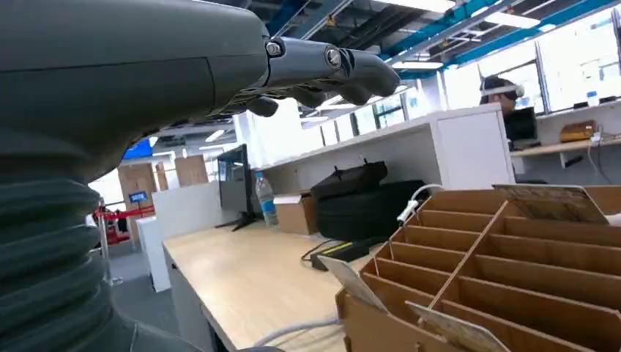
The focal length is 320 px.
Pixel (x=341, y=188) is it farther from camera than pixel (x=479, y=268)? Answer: Yep
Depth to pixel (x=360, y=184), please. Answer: 70.4 cm
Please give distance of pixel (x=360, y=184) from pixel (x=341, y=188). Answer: 4.6 cm
